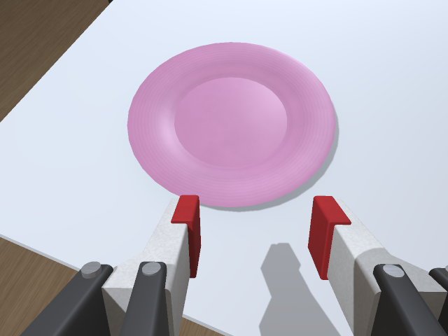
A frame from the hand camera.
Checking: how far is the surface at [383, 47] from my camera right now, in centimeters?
~31.2 centimeters.

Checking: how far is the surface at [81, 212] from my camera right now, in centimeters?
~23.0 centimeters.

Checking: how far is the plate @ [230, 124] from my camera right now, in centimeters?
~26.3 centimeters.

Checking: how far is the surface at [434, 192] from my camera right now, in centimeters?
~23.0 centimeters.

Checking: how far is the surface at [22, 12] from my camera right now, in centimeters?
~164.1 centimeters.

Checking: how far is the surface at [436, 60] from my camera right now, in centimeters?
~30.1 centimeters.

